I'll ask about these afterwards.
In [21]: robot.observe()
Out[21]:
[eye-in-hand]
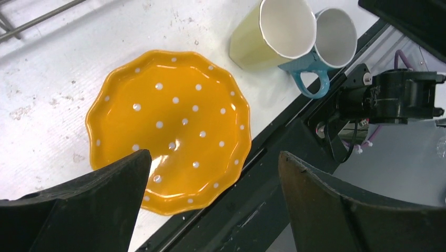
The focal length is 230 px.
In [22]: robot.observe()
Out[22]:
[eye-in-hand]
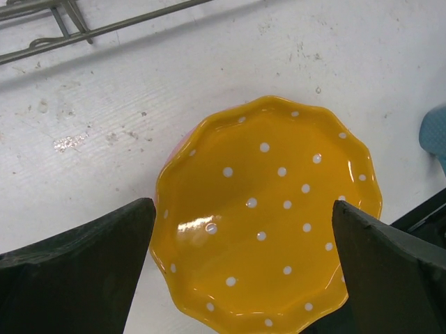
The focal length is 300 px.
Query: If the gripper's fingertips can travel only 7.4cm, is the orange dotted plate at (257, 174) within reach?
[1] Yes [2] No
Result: 2
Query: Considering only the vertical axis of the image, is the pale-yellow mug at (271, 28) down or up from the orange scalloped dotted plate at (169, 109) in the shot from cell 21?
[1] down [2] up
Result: 2
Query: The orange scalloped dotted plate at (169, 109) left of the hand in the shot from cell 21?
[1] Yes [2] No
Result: 1
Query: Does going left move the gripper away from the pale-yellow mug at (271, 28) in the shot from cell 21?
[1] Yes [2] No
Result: 1
